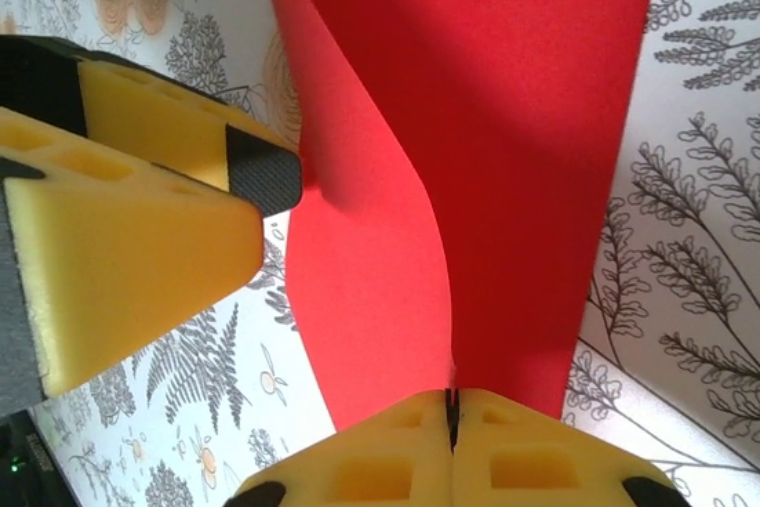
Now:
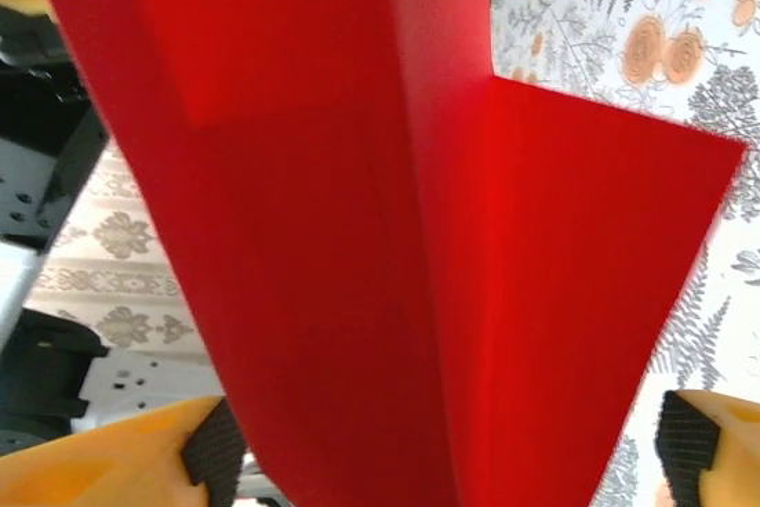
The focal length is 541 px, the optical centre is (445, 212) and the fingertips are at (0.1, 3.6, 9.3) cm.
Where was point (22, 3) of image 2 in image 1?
out of view
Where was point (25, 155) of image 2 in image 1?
out of view
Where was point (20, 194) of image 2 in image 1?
out of view
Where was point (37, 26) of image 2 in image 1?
out of view
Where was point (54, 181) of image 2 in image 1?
out of view
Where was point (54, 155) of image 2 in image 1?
out of view
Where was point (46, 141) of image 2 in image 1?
out of view
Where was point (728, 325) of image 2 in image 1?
[241, 337]
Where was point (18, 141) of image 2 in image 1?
out of view
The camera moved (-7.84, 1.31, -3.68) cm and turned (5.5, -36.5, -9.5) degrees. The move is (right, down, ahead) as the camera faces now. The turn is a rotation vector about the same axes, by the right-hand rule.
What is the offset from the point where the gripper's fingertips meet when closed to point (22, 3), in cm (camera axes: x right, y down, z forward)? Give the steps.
In image 1: out of view, so can't triangulate
Estimated depth ~ 11.1 cm
Right of the camera = (x - centre x) * depth / focal length = (22 - 445) * 11.1 / 541 = -8.7 cm
Down from the camera = (y - centre y) * depth / focal length = (3 - 212) * 11.1 / 541 = -4.3 cm
Offset = (right, down, depth) - fingertips = (-8.7, -4.3, 11.1) - (0.1, 3.6, 9.3) = (-8.8, -7.9, 1.8) cm
Between the fingers? no
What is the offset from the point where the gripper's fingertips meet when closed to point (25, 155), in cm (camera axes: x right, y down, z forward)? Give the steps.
In image 1: out of view, so can't triangulate
Estimated depth ~ 21.4 cm
Right of the camera ~ -16.9 cm
Down from the camera ~ -2.3 cm
Offset = (right, down, depth) - fingertips = (-16.9, -2.3, 21.4) - (0.1, 3.6, 9.3) = (-17.0, -5.9, 12.1) cm
Between the fingers? no
